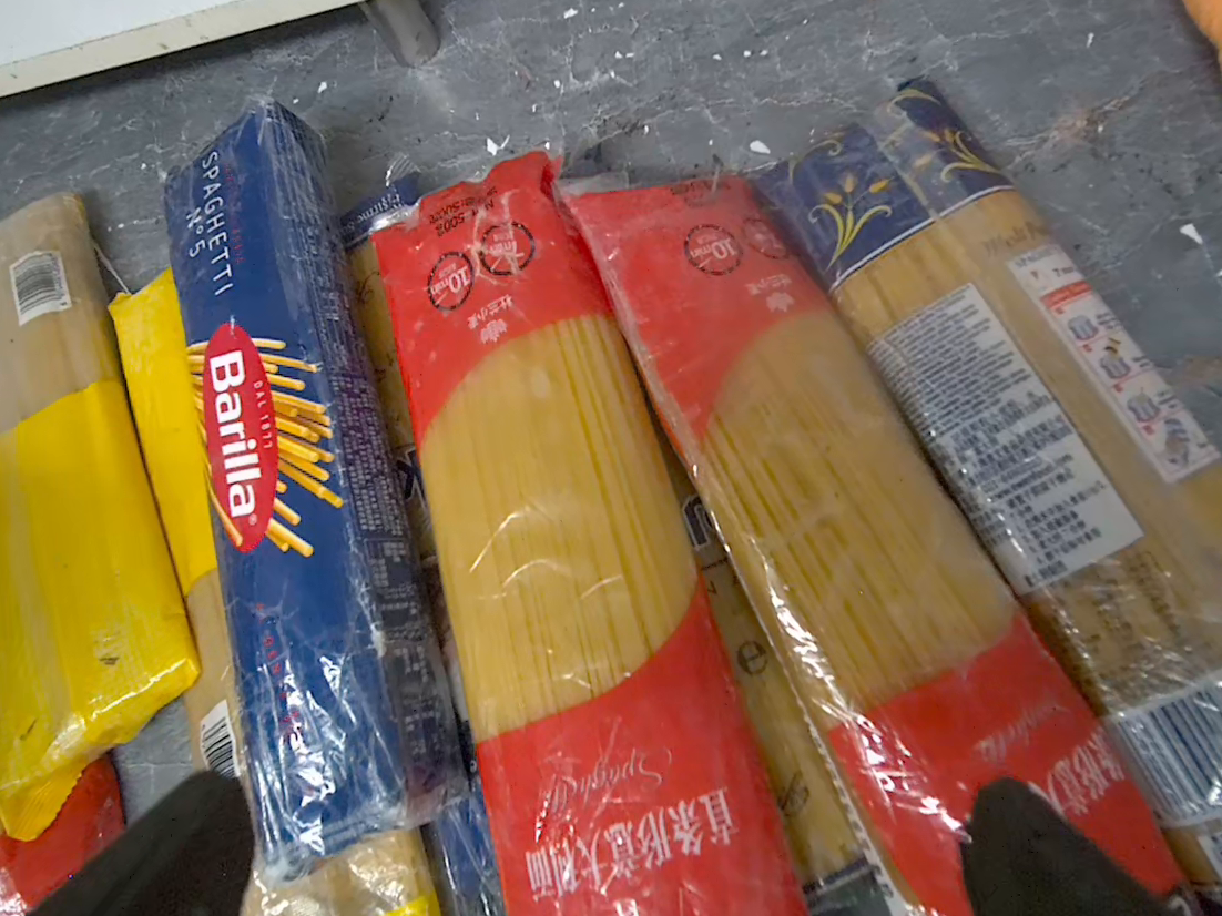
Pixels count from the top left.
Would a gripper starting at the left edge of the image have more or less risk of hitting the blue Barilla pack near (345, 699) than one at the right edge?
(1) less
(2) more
(2)
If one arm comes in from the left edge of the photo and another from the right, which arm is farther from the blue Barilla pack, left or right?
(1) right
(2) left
(1)
